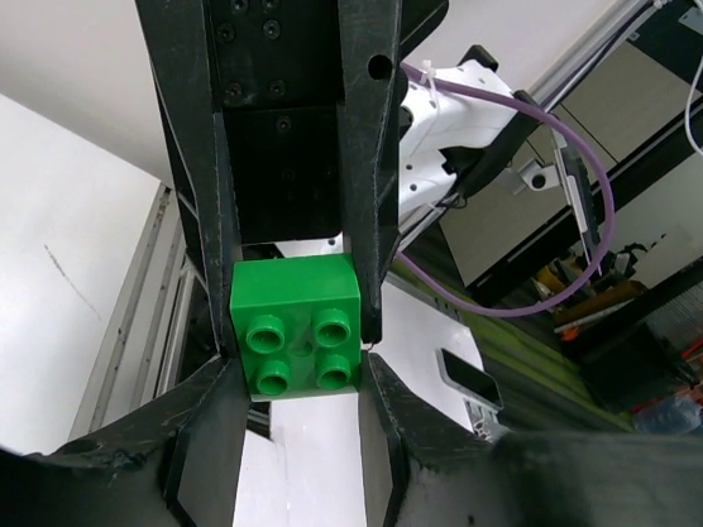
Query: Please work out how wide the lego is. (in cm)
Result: 3.0 centimetres
